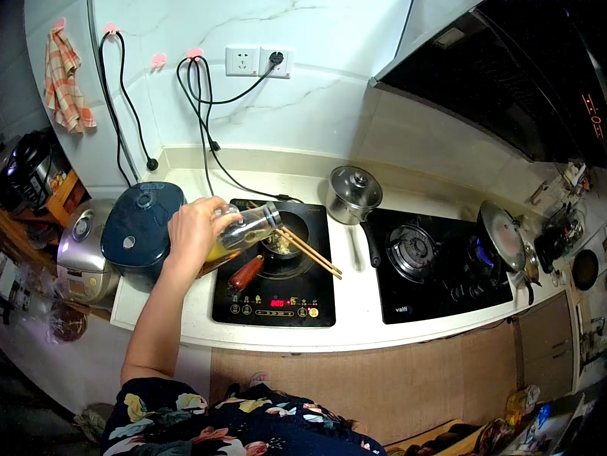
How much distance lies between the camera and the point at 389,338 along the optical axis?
21.34 inches

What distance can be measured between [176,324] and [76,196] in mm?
657

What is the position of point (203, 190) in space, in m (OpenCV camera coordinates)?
(-0.313, -0.120, 0.681)

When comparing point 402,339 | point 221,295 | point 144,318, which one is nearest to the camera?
point 144,318

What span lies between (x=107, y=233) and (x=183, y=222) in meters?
0.249

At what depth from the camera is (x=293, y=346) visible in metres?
0.493

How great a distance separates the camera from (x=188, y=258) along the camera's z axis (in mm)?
299

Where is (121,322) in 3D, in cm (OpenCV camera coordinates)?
(-45.4, 24.3, 42.1)

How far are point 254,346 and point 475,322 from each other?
0.735 metres

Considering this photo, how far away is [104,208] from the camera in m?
0.510

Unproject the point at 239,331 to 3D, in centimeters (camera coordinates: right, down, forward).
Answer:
(-14.3, 23.7, 48.2)

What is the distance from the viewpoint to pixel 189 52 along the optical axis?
419 millimetres

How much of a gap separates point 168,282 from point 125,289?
34.1cm

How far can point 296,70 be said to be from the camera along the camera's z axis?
51.7 cm

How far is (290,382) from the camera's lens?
3.408 ft

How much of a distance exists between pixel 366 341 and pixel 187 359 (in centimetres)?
96.9

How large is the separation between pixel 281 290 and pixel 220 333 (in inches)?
7.00

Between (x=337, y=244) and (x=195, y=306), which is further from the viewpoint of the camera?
(x=337, y=244)

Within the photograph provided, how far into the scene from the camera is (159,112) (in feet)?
1.792

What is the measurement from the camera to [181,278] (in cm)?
28.9

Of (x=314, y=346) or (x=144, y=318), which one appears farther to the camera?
(x=314, y=346)

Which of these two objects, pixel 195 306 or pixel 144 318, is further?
pixel 195 306

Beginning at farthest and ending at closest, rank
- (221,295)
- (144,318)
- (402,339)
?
1. (402,339)
2. (221,295)
3. (144,318)
